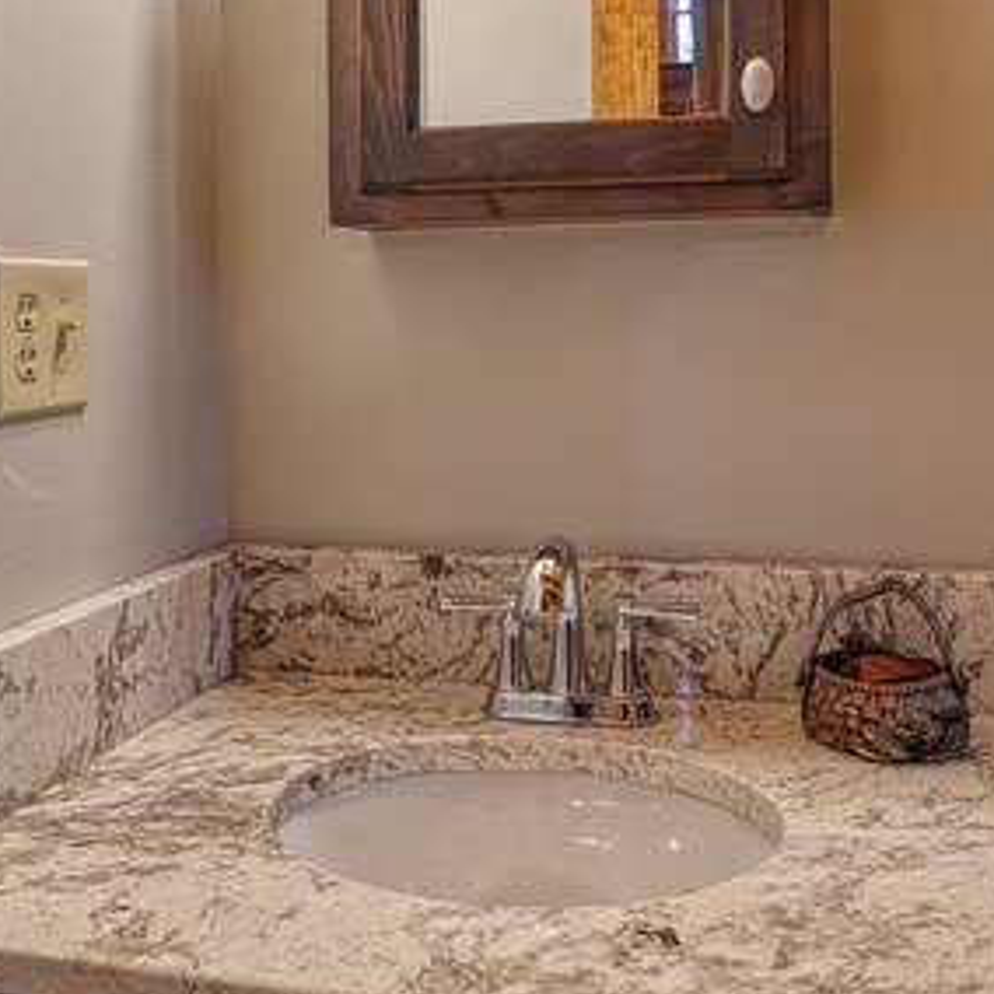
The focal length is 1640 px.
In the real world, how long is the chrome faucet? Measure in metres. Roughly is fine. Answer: 0.2
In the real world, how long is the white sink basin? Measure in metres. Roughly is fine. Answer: 0.4
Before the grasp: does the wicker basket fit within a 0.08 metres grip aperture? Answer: no
